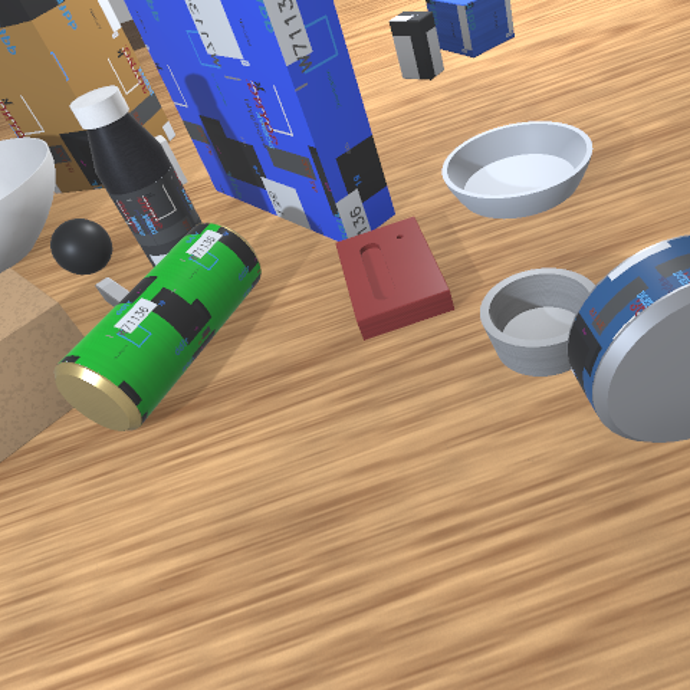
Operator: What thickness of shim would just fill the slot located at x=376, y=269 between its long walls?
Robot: Around 0.013m.
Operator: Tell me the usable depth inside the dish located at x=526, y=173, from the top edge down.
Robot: Around 0.019m.
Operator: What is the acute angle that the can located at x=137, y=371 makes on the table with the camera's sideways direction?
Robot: Around 63 degrees.
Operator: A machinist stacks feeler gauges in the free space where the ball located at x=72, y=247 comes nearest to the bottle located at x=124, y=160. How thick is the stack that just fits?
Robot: Around 0.052m.
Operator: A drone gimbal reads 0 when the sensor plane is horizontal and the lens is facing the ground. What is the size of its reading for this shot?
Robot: Around 51 degrees.
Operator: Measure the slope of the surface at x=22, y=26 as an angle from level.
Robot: Around 90 degrees.
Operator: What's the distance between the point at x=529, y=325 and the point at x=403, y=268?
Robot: Around 0.090m.
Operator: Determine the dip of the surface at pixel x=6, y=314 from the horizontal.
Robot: Around 0 degrees.
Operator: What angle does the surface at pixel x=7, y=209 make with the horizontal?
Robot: Around 74 degrees.
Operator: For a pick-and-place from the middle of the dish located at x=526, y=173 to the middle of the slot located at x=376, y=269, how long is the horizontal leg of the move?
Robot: Around 0.131m.
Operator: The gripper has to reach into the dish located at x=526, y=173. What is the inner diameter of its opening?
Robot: Around 0.094m.
